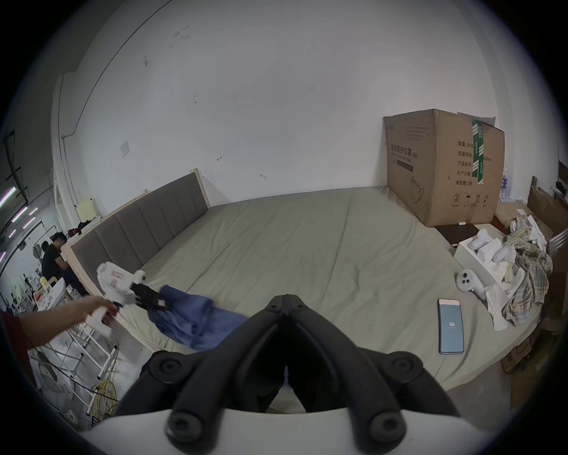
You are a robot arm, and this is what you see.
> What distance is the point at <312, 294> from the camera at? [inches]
roughly 17.3 in
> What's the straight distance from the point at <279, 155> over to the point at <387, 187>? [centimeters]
roughly 80.6 cm
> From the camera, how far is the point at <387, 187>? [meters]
roughly 1.019 m
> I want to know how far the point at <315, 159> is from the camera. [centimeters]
roughly 109.3 cm
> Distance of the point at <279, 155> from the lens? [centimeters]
roughly 112.8 cm
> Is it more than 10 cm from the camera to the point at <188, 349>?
yep
